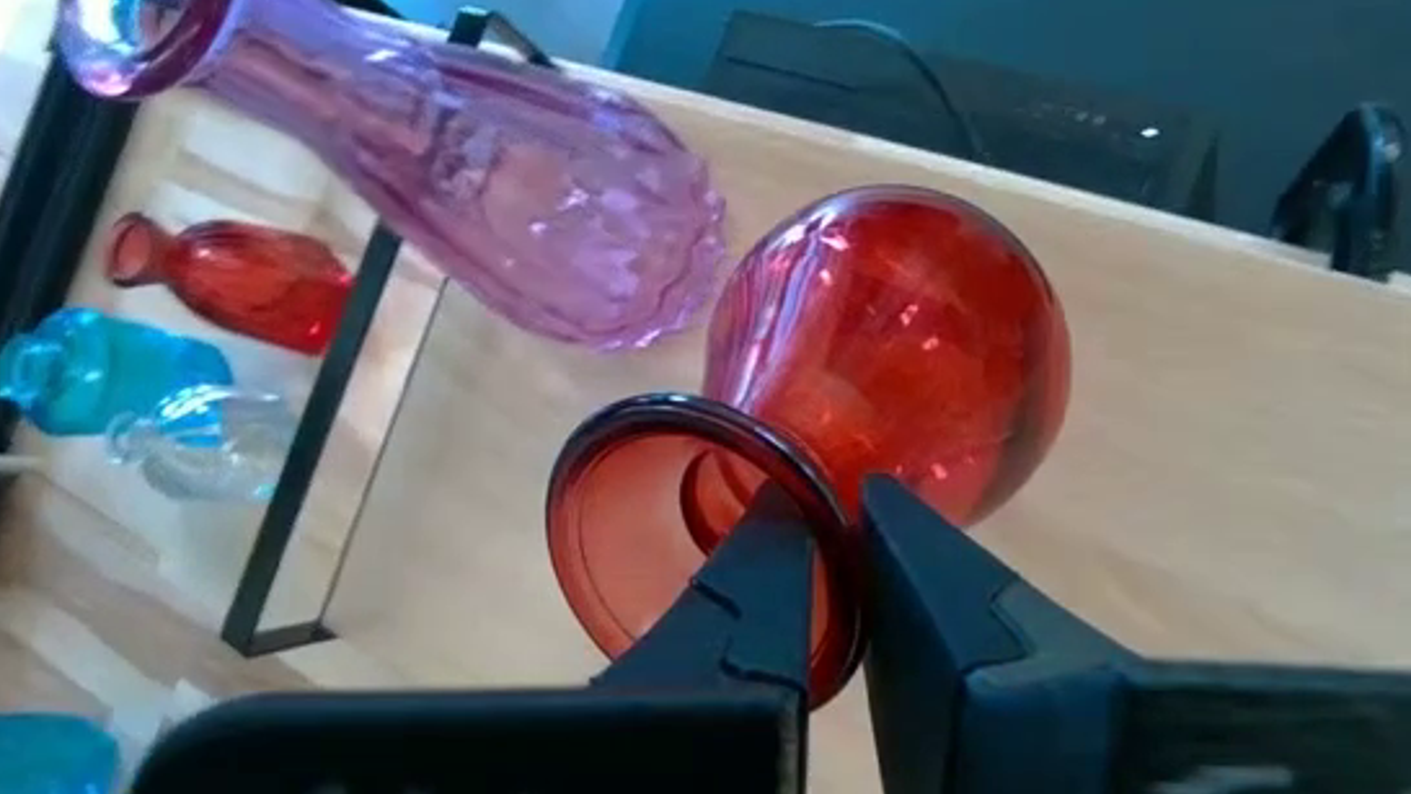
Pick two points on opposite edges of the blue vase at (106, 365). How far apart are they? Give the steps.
True size: about 6.0 cm
Opposite edges: (85, 308), (124, 412)
Size in the image = sqrt((124 - 85)^2 + (412 - 308)^2) = 111 px
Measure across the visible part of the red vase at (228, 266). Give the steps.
True size: about 5.4 cm
Opposite edges: (212, 323), (242, 223)
Size in the image = sqrt((242 - 212)^2 + (323 - 223)^2) = 104 px
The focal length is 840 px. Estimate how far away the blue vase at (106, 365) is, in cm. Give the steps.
Depth = focal length * true size / size in the image = 840 * 6.0 / 111 = 45.4 cm
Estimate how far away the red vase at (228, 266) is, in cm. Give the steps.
Depth = focal length * true size / size in the image = 840 * 5.4 / 104 = 43.6 cm
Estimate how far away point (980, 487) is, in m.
0.138
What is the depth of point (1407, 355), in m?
0.181
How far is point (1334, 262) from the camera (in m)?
0.296
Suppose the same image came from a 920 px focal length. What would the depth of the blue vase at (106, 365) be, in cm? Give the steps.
Depth = focal length * true size / size in the image = 920 * 6.0 / 111 = 49.7 cm
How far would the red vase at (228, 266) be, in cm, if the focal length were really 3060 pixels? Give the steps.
Depth = focal length * true size / size in the image = 3060 * 5.4 / 104 = 158.9 cm
